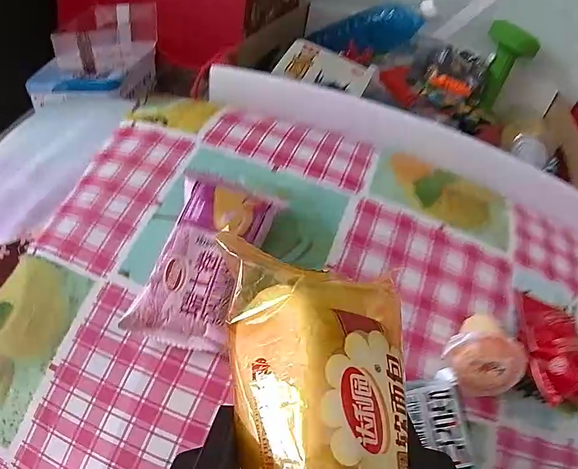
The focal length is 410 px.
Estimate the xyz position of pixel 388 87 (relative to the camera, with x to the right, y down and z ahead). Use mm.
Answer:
(119, -186, 467)

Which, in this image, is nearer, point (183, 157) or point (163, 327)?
point (163, 327)

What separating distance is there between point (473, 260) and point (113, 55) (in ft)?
1.50

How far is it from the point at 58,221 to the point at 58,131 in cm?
13.3

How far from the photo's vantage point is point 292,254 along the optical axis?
250 millimetres

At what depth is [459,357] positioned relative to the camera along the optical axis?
19.5 cm

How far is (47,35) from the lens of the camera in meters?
0.47

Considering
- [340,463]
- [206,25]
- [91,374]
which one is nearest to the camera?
[340,463]

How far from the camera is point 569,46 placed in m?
0.45

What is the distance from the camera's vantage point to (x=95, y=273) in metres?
0.23

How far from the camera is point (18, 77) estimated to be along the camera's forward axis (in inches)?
17.99

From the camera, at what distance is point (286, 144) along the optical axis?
304 mm

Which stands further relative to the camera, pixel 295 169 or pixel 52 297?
pixel 295 169

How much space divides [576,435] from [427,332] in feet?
0.43

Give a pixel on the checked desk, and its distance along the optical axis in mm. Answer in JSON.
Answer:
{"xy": [100, 408], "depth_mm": 178}

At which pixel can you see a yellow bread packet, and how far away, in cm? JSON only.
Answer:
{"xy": [321, 422], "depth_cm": 7.9}

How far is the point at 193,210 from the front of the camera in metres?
0.22

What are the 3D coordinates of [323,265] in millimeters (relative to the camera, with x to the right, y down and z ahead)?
(21, 19, 248)

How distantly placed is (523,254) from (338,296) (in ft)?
0.79
